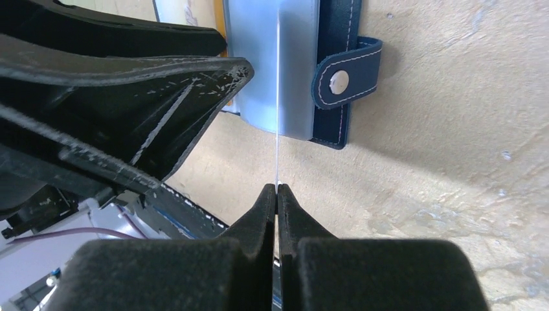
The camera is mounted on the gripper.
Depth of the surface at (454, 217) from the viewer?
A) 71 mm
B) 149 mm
B
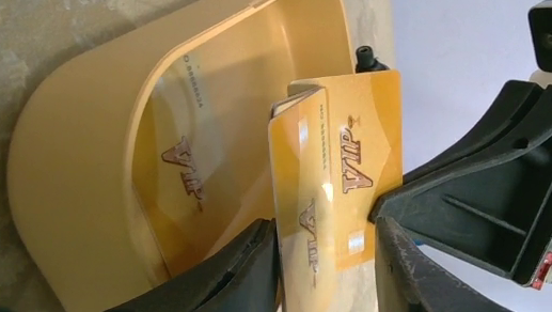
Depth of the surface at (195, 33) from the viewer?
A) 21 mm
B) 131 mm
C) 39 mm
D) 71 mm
B
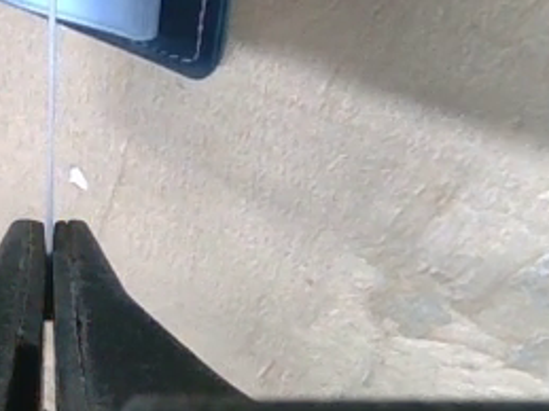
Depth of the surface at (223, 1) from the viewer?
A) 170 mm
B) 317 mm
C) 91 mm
A
